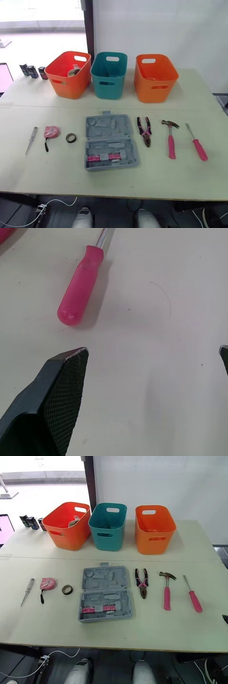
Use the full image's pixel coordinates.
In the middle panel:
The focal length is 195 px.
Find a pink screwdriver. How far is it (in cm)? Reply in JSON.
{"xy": [80, 292], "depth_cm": 17.0}
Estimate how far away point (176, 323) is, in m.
0.19
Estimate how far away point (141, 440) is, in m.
0.14
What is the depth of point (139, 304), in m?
0.19
